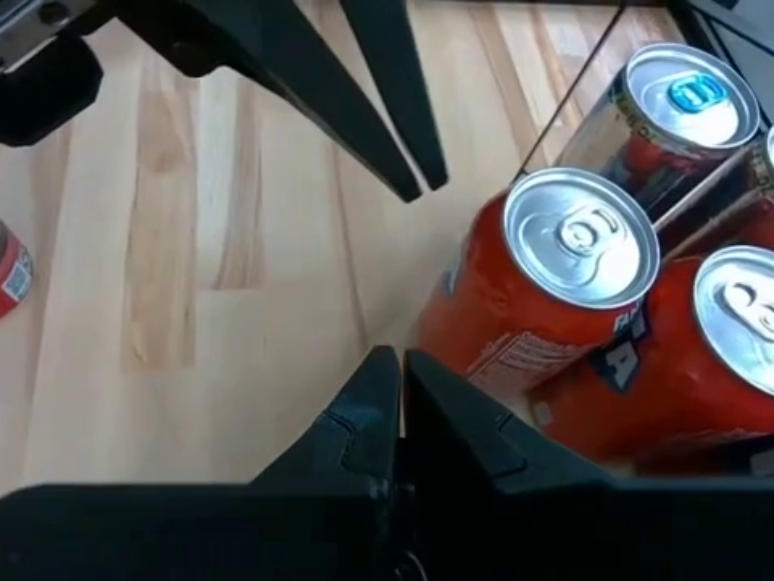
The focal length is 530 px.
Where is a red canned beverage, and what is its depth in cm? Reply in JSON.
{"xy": [723, 368], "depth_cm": 16.1}
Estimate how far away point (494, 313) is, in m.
0.182
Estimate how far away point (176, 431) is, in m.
0.289
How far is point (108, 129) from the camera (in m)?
0.371
